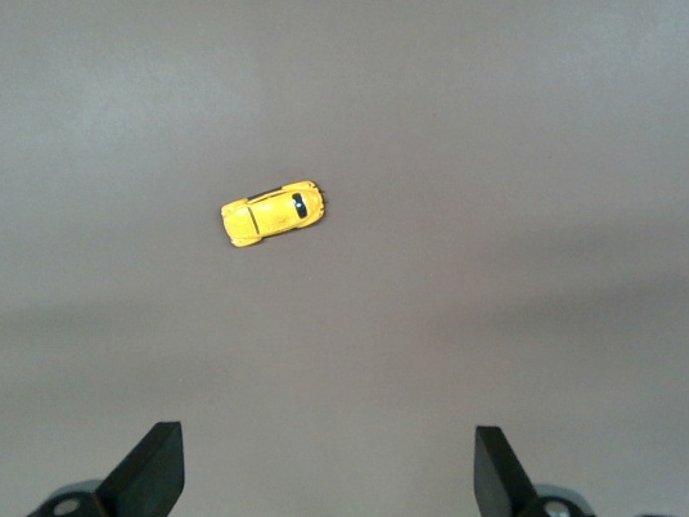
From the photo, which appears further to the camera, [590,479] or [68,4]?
[590,479]

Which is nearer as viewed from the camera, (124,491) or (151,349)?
(124,491)

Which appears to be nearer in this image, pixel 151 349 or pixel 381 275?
pixel 381 275

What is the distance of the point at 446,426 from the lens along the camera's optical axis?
0.584m

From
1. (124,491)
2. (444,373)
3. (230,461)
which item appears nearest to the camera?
(124,491)

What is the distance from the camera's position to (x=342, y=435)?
0.594m

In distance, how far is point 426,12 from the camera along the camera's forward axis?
48.3 centimetres

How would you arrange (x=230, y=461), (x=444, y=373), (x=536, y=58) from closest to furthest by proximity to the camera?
(x=536, y=58), (x=444, y=373), (x=230, y=461)

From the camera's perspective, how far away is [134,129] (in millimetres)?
526

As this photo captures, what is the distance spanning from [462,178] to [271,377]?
311 millimetres

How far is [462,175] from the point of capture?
20.36 inches

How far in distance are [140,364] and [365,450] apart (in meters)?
0.284

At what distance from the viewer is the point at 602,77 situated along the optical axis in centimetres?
48.7

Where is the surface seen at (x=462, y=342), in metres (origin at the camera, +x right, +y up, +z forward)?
(0.133, -0.095, 0.559)

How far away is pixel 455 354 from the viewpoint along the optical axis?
0.563m

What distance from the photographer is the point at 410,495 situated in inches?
23.96

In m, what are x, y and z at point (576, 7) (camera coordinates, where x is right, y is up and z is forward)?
(0.228, 0.247, 0.474)

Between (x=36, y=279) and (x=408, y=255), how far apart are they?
0.417 metres

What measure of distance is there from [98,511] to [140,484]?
1.2cm

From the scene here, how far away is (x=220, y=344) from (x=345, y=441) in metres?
0.188

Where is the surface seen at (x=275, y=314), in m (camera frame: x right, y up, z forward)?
(-0.077, -0.063, 0.564)

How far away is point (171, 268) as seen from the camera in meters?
0.558

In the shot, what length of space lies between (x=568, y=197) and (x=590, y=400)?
0.241 metres
